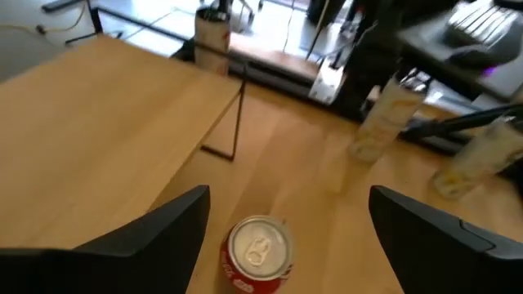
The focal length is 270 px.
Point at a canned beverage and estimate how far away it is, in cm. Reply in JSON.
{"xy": [257, 245], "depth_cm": 21.6}
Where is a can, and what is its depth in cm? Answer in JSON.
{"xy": [402, 97], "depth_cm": 37.1}
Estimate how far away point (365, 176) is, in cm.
45.2
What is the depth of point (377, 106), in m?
0.408
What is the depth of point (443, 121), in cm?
49.2
